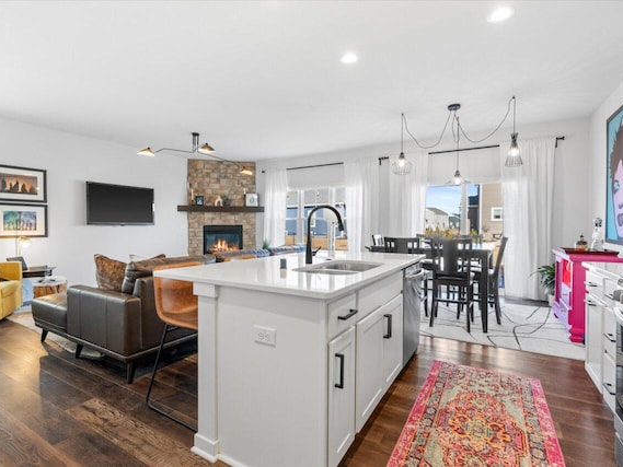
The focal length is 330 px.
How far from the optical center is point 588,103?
13.6 ft

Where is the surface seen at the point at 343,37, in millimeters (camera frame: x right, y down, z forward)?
(257, -1593, 2694)

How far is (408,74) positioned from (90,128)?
16.0 ft

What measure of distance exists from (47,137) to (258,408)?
233 inches

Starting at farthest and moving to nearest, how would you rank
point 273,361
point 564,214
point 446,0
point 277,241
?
point 277,241
point 564,214
point 446,0
point 273,361

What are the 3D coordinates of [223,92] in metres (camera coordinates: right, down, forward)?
(-1.02, -1.63, 3.83)

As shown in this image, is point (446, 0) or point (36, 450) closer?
point (36, 450)

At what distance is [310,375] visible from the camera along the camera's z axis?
1399mm

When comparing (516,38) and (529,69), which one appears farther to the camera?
(529,69)

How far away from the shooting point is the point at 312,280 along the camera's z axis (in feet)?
5.25

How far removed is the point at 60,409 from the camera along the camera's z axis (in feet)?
6.87

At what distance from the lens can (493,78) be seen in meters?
3.41

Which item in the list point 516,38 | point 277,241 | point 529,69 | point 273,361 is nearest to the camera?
point 273,361

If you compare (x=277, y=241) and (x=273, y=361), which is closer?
(x=273, y=361)

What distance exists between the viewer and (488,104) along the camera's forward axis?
4139 millimetres

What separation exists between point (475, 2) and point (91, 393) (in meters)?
3.79

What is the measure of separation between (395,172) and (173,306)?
3646 millimetres

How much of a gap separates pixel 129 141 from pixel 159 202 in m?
1.34

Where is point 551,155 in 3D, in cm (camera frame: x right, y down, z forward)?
(352, -114, 486)

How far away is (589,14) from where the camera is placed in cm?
240

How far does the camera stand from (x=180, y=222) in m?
7.27

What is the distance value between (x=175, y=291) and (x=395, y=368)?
1.63m

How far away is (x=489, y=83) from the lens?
3541 millimetres
